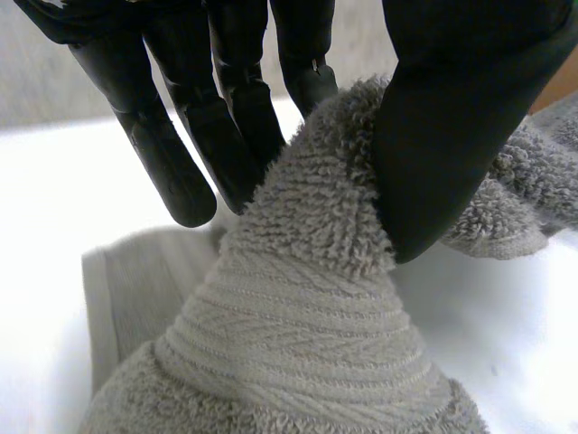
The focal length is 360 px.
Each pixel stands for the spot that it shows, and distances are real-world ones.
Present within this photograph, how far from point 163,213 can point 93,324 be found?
0.502ft

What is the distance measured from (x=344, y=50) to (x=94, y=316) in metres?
0.782

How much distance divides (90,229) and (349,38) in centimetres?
71.4

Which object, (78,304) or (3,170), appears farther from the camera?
(3,170)

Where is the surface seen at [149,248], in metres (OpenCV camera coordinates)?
(-0.136, 0.027, 0.343)

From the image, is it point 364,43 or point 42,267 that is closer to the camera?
point 42,267

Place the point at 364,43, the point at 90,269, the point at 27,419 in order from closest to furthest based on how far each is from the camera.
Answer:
the point at 27,419 → the point at 90,269 → the point at 364,43

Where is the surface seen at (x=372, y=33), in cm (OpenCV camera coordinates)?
(19.8, -44.6, 84.4)

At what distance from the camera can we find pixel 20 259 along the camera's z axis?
0.323 metres

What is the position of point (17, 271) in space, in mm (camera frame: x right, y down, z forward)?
(-240, 46, 310)

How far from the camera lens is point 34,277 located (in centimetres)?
30.5

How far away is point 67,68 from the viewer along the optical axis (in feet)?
1.927

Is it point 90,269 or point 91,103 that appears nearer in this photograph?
point 90,269

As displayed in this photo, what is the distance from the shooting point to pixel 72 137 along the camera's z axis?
58.2 cm

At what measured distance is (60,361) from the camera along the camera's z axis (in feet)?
0.788

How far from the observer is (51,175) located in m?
0.464

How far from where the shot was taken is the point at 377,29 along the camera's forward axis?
0.844 m

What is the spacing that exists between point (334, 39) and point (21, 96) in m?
0.622

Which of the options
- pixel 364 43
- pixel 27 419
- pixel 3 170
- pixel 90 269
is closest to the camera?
pixel 27 419

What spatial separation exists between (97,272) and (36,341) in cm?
7.4

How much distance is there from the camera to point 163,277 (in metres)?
0.312

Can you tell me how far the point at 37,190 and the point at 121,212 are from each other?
13.0 cm

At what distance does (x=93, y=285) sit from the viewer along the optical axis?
301 millimetres
